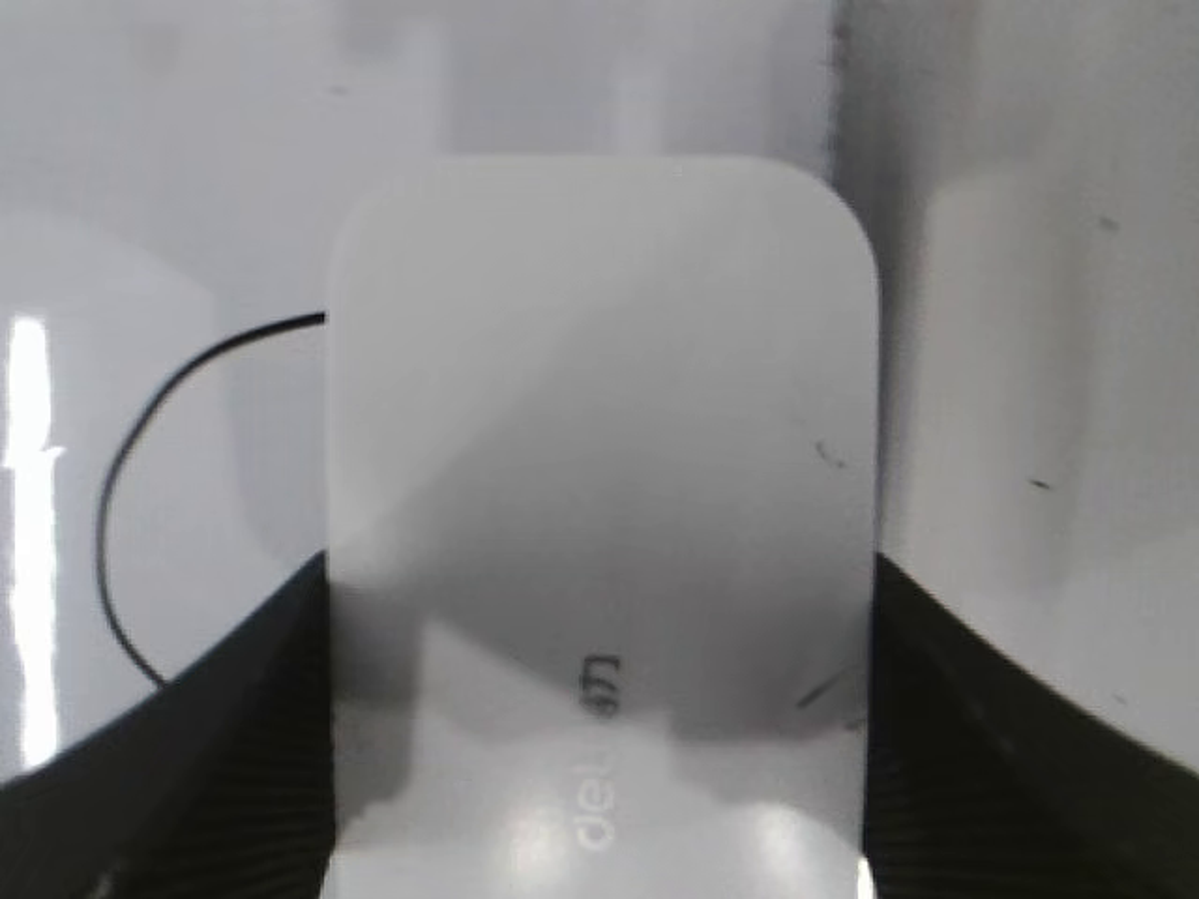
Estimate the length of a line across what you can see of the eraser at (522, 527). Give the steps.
Real size ~ 6.0 cm
Edge pixels: (329, 526), (874, 530)
Size in the image = sqrt((874 - 329)**2 + (530 - 526)**2) = 545 px
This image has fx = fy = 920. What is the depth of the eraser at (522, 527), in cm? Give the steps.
Distance from the camera = focal length * real size / size in the image = 920 * 6.0 / 545 = 10.1 cm
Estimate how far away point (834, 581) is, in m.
0.10
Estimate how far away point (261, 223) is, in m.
0.17
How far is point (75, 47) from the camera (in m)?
0.17
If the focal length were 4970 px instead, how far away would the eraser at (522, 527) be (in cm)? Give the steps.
Distance from the camera = focal length * real size / size in the image = 4970 * 6.0 / 545 = 54.7 cm
